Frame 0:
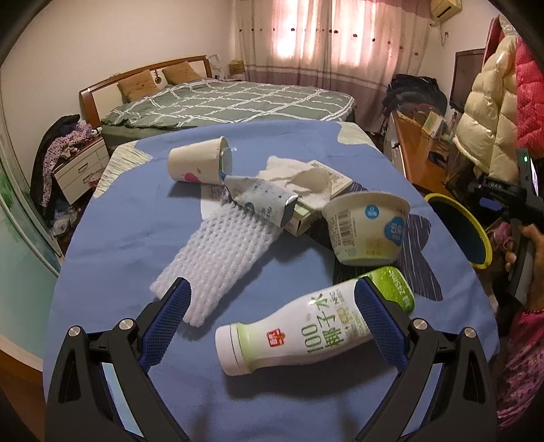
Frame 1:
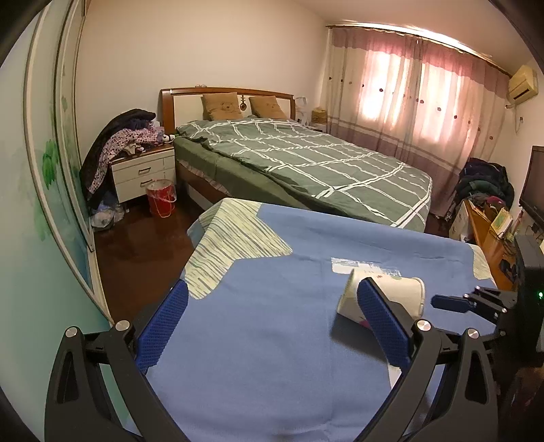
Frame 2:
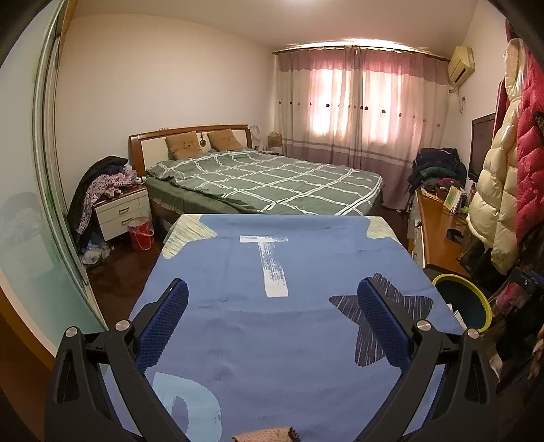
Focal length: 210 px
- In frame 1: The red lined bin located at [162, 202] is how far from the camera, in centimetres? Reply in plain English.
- It's 152.9 cm away.
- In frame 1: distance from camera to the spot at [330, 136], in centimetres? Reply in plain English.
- It's roughly 242.3 cm from the lens.
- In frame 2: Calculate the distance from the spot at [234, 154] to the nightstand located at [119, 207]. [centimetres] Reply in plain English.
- About 155.2 cm.
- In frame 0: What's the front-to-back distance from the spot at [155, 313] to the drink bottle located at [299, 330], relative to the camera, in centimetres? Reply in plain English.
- Roughly 5.0 cm farther from the camera.
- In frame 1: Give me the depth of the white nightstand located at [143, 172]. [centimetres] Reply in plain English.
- 147.7 cm or so.
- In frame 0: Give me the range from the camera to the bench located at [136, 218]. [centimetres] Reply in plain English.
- The depth is 25.5 cm.
